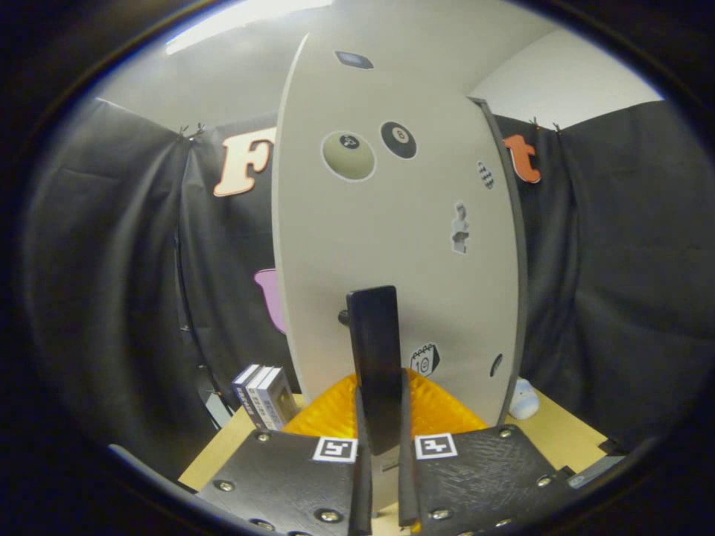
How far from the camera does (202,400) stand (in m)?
0.723

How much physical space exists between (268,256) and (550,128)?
58.81 inches

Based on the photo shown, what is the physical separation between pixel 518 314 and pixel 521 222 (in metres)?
0.170

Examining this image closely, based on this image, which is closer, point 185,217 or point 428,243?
point 428,243

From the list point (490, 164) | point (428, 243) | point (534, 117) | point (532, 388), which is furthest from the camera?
point (534, 117)

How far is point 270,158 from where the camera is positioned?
756mm

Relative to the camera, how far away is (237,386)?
1.728 feet

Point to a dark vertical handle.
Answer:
(374, 357)

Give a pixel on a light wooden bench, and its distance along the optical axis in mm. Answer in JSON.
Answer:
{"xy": [558, 424], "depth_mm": 381}

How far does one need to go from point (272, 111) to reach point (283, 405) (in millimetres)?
1214

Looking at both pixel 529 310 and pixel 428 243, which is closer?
pixel 428 243

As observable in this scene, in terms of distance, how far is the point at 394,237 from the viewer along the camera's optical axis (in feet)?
0.654

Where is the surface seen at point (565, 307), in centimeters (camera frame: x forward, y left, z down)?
(81.1, -95.3, 20.3)

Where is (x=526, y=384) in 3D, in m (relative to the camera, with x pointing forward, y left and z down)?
(0.581, -0.553, 0.448)

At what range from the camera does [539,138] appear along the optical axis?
74.9 cm

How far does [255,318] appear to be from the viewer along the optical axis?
2.605 ft

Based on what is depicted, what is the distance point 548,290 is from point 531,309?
5.01 inches

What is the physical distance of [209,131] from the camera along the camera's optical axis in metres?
0.764

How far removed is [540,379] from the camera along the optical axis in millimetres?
879
